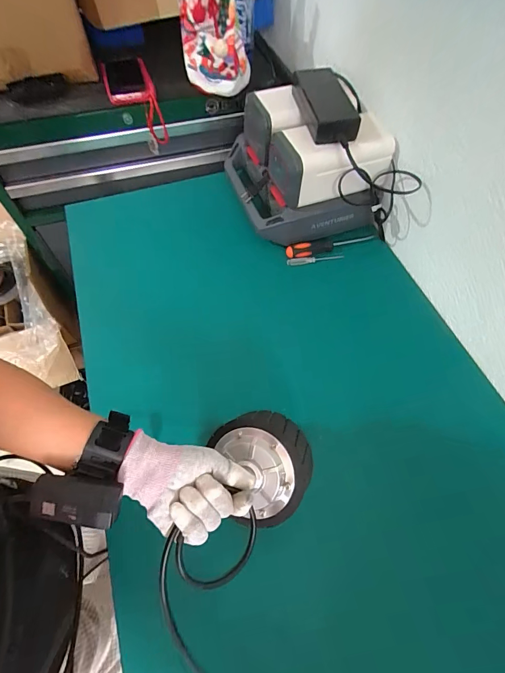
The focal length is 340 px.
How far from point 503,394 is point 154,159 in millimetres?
838

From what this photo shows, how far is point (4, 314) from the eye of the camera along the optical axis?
1.063 meters

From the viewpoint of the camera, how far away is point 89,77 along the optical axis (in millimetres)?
675

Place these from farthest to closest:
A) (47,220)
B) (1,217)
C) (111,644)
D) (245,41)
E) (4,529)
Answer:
1. (1,217)
2. (47,220)
3. (245,41)
4. (111,644)
5. (4,529)

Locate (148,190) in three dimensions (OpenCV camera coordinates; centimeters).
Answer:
(-22.7, -31.9, 74.6)

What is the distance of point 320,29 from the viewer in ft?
2.499

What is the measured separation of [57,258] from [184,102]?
0.504 m

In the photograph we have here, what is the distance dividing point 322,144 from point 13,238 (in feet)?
3.334

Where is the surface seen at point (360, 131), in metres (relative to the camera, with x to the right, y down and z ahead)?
(0.180, -0.340, 0.564)

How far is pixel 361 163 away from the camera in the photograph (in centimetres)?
59.1

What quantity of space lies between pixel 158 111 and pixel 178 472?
70.7cm

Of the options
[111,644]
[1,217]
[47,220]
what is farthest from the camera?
[1,217]

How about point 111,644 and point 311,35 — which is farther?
point 311,35

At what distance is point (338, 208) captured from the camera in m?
0.631

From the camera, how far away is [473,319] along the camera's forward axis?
550 mm

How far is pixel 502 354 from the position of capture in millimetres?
516

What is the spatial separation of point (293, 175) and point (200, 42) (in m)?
0.357

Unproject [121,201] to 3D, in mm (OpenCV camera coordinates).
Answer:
(-290, -298, 752)

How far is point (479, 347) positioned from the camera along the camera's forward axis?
0.547 metres

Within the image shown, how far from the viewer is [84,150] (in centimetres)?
72.5

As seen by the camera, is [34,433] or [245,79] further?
[245,79]

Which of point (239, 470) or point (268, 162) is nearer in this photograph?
point (239, 470)
